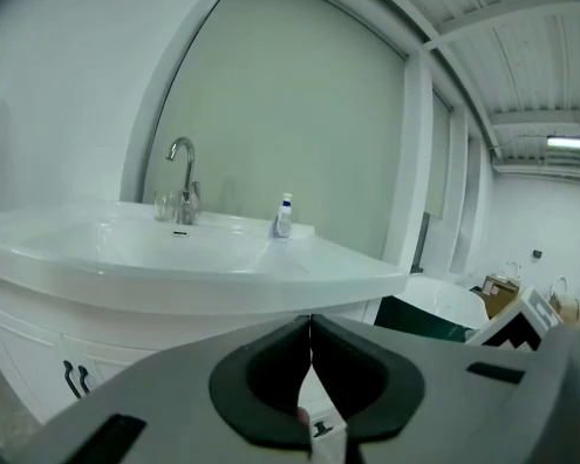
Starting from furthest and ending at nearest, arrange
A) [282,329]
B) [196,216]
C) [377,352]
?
[196,216] > [282,329] > [377,352]

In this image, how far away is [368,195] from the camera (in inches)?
41.06

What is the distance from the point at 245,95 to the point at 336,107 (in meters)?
0.501

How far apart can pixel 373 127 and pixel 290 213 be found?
0.883 m

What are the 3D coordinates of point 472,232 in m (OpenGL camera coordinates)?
(2.457, 0.007, -1.674)

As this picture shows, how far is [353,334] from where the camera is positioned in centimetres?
7.7

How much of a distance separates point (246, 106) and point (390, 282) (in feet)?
2.845

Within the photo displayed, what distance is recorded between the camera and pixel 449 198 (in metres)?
1.441

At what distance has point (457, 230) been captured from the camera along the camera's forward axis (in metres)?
1.386

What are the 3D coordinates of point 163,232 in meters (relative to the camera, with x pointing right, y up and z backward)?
(-0.350, 0.000, -0.442)

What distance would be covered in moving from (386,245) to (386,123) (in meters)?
0.882

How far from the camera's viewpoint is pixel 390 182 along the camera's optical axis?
111.1cm

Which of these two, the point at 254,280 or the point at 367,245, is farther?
the point at 367,245

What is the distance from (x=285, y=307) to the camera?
8.89 inches

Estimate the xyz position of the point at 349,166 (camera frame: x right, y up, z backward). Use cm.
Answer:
(34.0, 38.1, -95.3)

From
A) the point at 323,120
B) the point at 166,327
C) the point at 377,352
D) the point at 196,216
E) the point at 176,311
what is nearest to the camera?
the point at 377,352

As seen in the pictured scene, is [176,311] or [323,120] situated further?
[323,120]

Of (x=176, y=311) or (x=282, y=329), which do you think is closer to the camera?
(x=282, y=329)

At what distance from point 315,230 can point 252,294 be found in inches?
29.89

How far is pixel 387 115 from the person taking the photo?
100.2 centimetres

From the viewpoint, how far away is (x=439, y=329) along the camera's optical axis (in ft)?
1.120

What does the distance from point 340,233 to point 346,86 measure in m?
0.903

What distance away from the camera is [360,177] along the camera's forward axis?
99.3 centimetres
